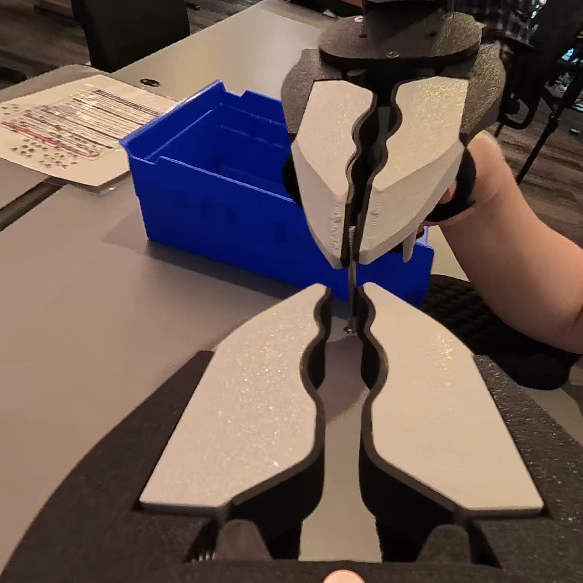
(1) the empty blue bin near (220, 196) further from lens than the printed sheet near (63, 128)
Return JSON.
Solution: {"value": false}
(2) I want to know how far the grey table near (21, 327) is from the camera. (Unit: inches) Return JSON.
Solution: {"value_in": 13.4}
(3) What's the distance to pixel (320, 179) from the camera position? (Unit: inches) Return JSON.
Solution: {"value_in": 5.5}
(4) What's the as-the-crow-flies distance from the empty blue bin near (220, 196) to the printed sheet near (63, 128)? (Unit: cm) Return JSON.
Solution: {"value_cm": 32.3}
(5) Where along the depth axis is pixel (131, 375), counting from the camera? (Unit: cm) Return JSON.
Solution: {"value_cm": 32.4}
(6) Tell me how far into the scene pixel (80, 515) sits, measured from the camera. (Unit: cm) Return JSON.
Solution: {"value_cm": 6.5}
